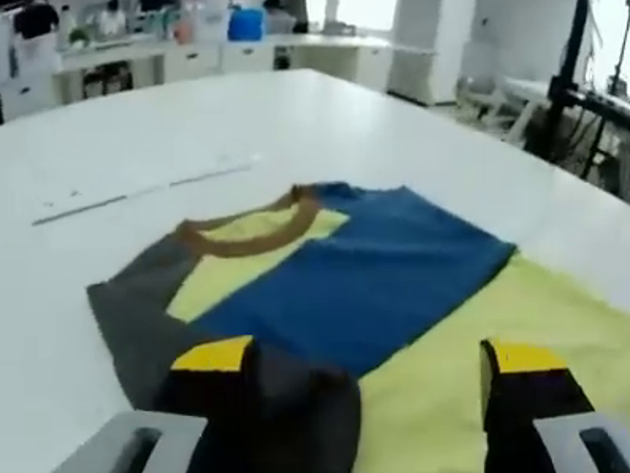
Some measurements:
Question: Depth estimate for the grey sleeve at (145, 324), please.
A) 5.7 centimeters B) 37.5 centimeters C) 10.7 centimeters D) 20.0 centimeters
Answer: D

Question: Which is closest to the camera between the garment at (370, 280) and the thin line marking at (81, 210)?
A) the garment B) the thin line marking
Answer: A

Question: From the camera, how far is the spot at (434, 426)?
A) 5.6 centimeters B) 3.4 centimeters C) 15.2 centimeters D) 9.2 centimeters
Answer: C

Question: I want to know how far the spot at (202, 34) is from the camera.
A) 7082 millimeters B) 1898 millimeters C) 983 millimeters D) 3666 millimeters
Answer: B

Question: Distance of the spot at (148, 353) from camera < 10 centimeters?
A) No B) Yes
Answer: A

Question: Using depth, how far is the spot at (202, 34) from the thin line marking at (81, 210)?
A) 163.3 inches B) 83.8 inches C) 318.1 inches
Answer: B

